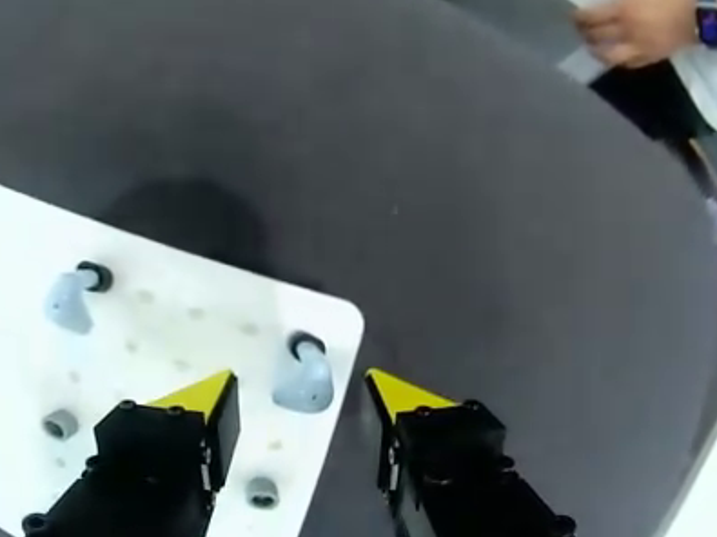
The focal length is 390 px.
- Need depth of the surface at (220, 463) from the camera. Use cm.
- 8.2 cm
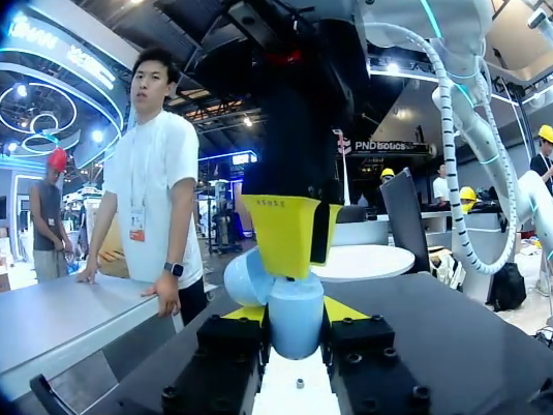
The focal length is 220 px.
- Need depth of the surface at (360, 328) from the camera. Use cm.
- 7.5 cm
